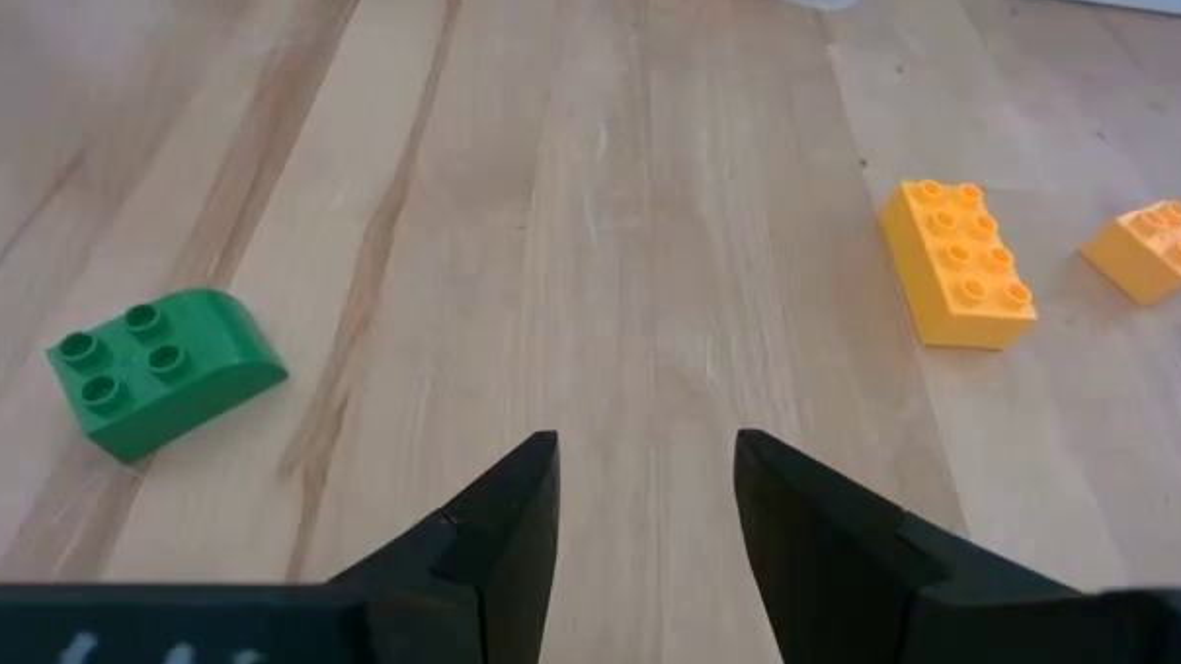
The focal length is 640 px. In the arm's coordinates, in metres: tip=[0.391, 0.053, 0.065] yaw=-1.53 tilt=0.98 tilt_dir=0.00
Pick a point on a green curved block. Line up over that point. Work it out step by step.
Green curved block: at (159, 370)
Going straight down, the gripper lands at: (611, 563)
Error right in the picture ≈ -0.112 m
Error up in the picture ≈ 0.036 m
Picture right, in the arm's axes = (cos(yaw), sin(yaw)) = (cos(-1.53), sin(-1.53)) = (0.041, -0.999)
Picture up, in the arm's axes = (-sin(yaw), cos(yaw)) = (0.999, 0.041)
Move = error right × picture right + error up × picture up = -0.112 × (0.041, -0.999) + 0.036 × (0.999, 0.041) = (0.031, 0.113) m
Goal = tip + move = (0.391, 0.053) + (0.031, 0.113) = (0.422, 0.166) m
Length of the move = √(0.031² + 0.113²) = 0.117 m
Lined up before the move (within 0.02 m)? 0.117 ≥ 0.02, so no
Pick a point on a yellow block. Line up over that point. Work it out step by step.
Yellow block: at (969, 297)
Going straight down, the gripper lands at: (611, 563)
Error right in the picture ≈ 0.112 m
Error up in the picture ≈ 0.079 m
Picture right, in the arm's axes = (cos(yaw), sin(yaw)) = (cos(-1.53), sin(-1.53)) = (0.041, -0.999)
Picture up, in the arm's axes = (-sin(yaw), cos(yaw)) = (0.999, 0.041)
Move = error right × picture right + error up × picture up = 0.112 × (0.041, -0.999) + 0.079 × (0.999, 0.041) = (0.084, -0.109) m
Goal = tip + move = (0.391, 0.053) + (0.084, -0.109) = (0.475, -0.056) m
Length of the move = √(0.084² + (-0.109)²) = 0.138 m
Lined up before the move (within 0.02 m)? 0.138 ≥ 0.02, so no
